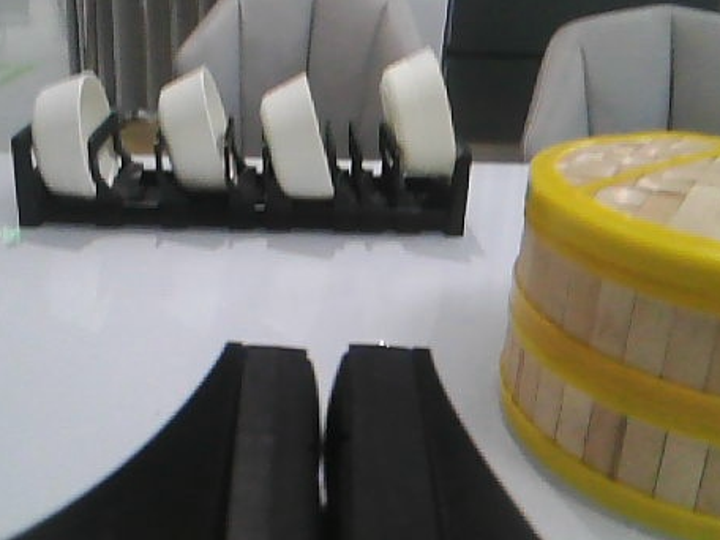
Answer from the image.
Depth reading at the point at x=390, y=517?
3.2 inches
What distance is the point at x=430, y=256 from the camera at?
26.5 inches
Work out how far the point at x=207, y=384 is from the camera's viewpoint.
4.0 inches
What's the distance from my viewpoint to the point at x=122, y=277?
23.6 inches
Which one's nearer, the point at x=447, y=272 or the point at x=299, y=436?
the point at x=299, y=436
